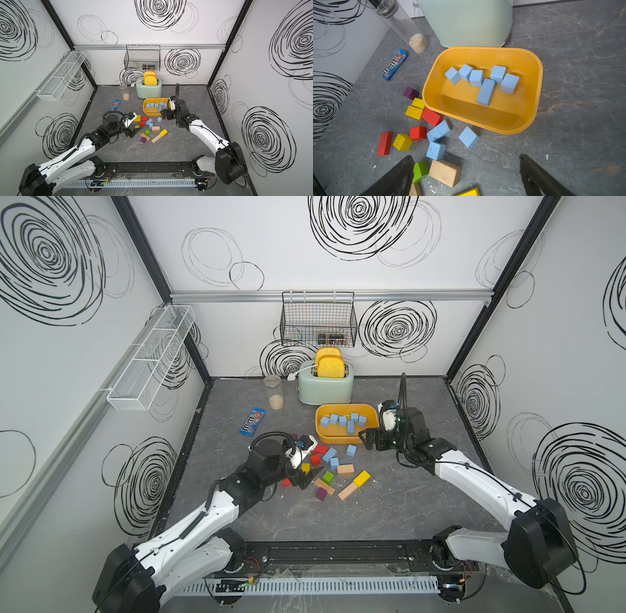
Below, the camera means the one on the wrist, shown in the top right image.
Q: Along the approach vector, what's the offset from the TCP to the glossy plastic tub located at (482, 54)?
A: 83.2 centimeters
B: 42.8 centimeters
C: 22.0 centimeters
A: C
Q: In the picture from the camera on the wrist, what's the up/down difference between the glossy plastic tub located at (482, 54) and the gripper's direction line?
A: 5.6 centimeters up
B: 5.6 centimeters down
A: A
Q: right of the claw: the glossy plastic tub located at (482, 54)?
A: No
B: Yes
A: B
